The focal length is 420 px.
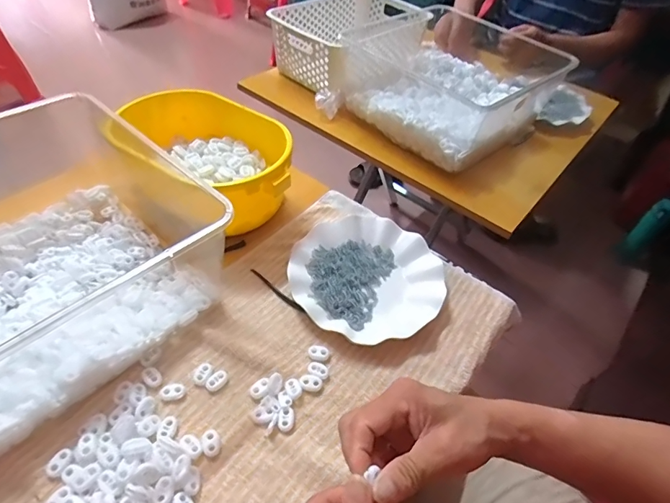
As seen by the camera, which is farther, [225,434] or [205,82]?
[205,82]

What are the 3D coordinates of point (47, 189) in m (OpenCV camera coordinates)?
(-0.431, -0.092, 0.622)

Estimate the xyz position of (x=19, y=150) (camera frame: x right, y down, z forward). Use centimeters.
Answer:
(-111.0, -35.6, 146.1)

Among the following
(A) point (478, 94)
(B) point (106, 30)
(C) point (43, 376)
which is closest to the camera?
(C) point (43, 376)

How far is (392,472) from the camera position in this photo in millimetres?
290

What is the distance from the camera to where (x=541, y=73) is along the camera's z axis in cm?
98.5

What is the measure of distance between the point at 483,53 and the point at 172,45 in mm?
1956

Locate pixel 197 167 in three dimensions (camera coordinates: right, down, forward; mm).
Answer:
(-185, -112, 555)

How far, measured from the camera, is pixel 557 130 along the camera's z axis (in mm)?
817

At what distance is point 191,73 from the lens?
246.4cm

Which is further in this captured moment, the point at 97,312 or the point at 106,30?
the point at 106,30

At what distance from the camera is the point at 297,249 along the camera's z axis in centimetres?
50.7

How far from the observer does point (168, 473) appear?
344mm

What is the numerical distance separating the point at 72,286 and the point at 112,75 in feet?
7.670

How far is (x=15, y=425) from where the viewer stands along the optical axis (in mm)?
335

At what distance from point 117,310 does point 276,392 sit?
188mm

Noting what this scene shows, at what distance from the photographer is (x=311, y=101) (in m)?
0.798

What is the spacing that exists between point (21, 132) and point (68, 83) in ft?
3.358

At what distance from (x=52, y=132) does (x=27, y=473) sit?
157.6cm

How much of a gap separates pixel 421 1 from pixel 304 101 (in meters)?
0.996

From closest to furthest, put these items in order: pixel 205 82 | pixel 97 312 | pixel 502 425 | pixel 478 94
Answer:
pixel 502 425
pixel 97 312
pixel 478 94
pixel 205 82

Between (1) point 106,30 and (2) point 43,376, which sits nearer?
(2) point 43,376

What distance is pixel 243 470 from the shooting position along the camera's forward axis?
1.186 ft
